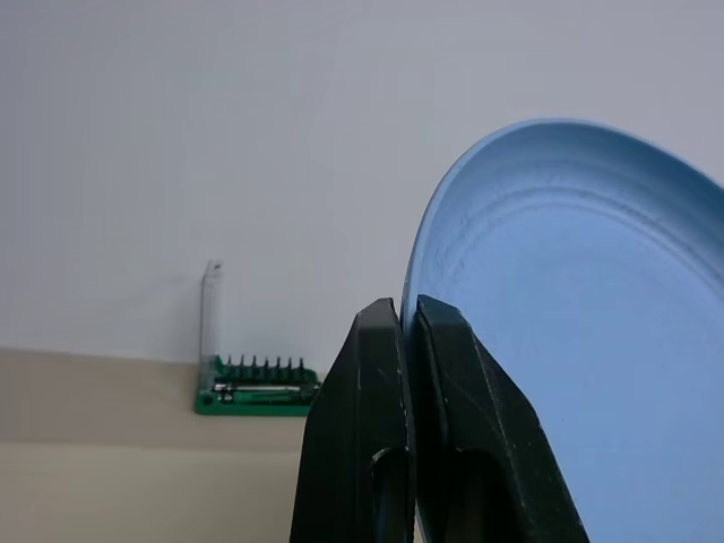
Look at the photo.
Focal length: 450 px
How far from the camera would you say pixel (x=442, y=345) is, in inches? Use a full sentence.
Relative to the camera, pixel (x=442, y=345) sits at a depth of 3 in.
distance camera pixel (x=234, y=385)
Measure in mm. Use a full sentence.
In this image, the depth of pixel (x=234, y=385) is roughly 551 mm.
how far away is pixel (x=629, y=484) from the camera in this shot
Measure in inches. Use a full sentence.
In camera coordinates, pixel (x=629, y=484) has a depth of 5 in.
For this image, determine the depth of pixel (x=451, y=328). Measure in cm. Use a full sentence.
The camera sees pixel (x=451, y=328) at a depth of 8 cm.
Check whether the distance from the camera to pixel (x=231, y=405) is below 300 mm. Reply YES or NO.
NO
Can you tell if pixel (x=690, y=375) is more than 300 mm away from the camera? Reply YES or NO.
NO
